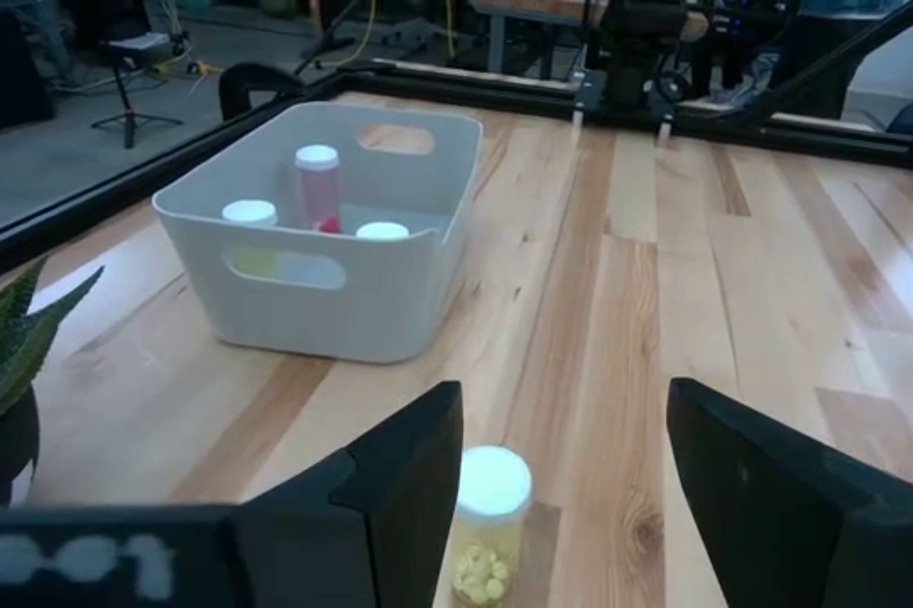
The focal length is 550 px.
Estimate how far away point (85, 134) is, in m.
2.776
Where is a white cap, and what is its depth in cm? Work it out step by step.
Location: (496, 475)
Endpoints: (494, 446), (494, 524)
Span in pixels = 524 - 446 = 78 px
Actual span: about 2.6 cm
Depth = focal length * actual span / span in pixels = 550 * 2.6 / 78 = 18.3 cm
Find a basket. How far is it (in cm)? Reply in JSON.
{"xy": [350, 296], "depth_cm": 27.0}
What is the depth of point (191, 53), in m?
3.871
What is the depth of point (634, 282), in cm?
40.0
